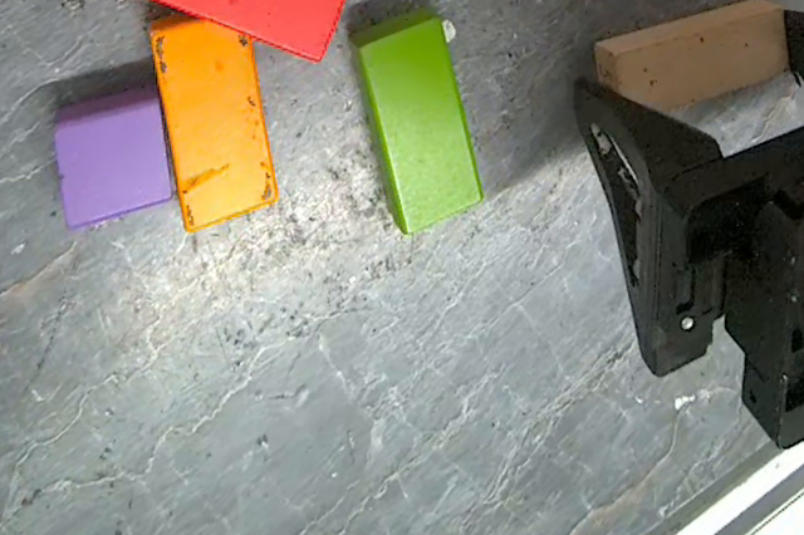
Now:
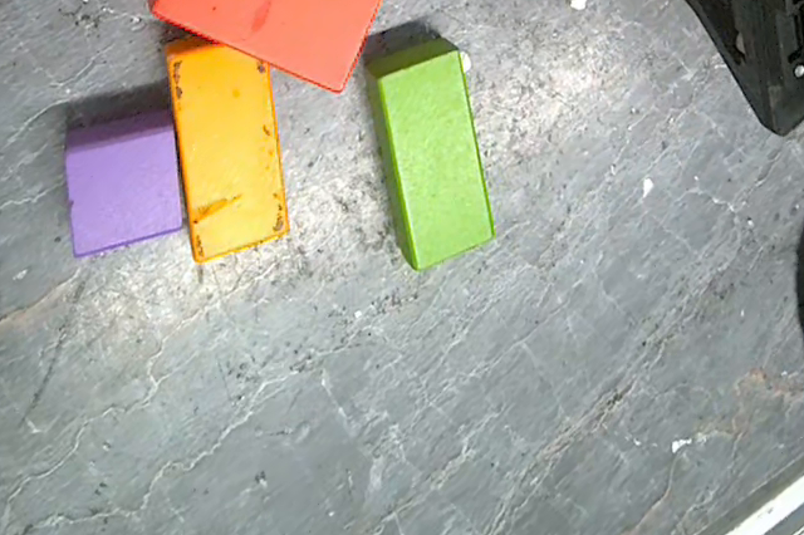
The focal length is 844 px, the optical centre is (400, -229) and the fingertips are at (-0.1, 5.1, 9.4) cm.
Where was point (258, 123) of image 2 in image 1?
[242, 95]
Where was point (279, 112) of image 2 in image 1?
[264, 84]
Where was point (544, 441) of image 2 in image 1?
[545, 400]
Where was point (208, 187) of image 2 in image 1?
[196, 158]
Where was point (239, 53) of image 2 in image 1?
[221, 27]
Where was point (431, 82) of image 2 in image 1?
[414, 50]
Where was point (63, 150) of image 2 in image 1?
[53, 127]
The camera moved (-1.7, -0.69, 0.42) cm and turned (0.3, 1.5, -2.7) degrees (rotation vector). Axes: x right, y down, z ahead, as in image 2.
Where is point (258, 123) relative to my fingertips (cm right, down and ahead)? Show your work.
Same point in image 1: (242, 95)
Lens distortion: small
Without the rotation = (242, 95) rotated by (-0.3, -1.5, 2.7) degrees = (203, 93)
Shift in x = 203 - 258 = -55 px
Pixels from centre = 203 - 400 = -197 px
Depth = (focal length * move right - pixels from centre * move ahead) / shift = (844 * (-1.7) - (-197) * 0.42) / (-55) = (-1434.8 - (-82.74)) / (-55) = -1352.06 / (-55) = 24.6 cm
Right of the camera ≈ -4.1 cm
Down from the camera ≈ 9.6 cm
From the fingertips = (right, down, depth) - fingertips = (-4.1, 9.6, 24.6) - (-0.1, 5.1, 9.4) = (-4.0, 4.5, 15.2) cm
If I closed now, would that point be between the fingertips? no
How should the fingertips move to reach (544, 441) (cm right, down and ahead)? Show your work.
Same point in image 1: (545, 400)
Lens distortion: small
Without the rotation = (545, 400) rotated by (-0.3, -1.5, 2.7) degrees = (493, 410)
Shift in x = 493 - 544 = -51 px
Pixels from centre = 493 - 400 = 93 px
Depth = (focal length * move right - pixels from centre * move ahead) / shift = (844 * (-1.7) - 93 * 0.42) / (-51) = (-1434.8 - 39.06) / (-51) = -1473.86 / (-51) = 28.9 cm
Right of the camera ≈ 4.9 cm
Down from the camera ≈ 21.5 cm
From the fingertips = (right, down, depth) - fingertips = (4.9, 21.5, 28.9) - (-0.1, 5.1, 9.4) = (5.0, 16.4, 19.5) cm
If I closed now, would that point be between the fingertips? no
